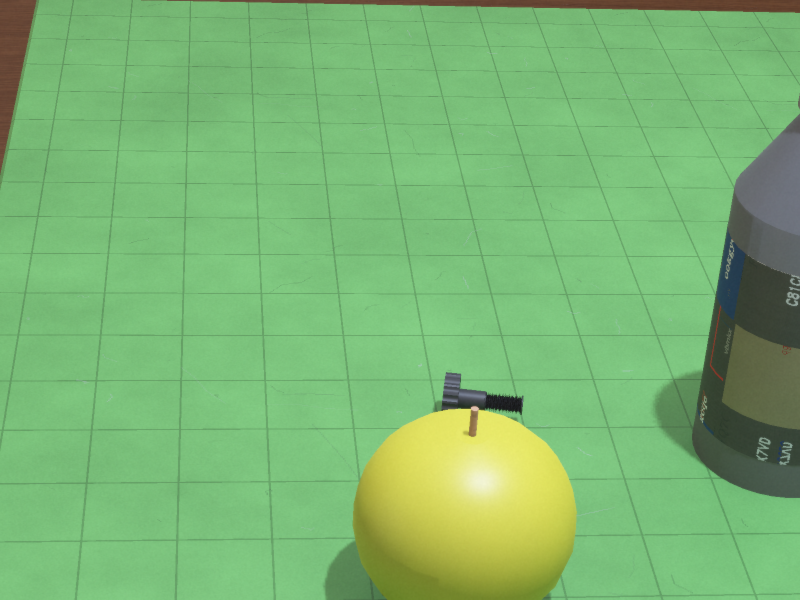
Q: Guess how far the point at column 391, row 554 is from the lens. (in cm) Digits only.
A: 58
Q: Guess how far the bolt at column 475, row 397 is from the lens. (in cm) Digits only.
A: 71
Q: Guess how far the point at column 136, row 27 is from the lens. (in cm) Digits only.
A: 102
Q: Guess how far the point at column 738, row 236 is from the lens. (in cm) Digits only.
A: 65
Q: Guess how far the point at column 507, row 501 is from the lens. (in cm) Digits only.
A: 58
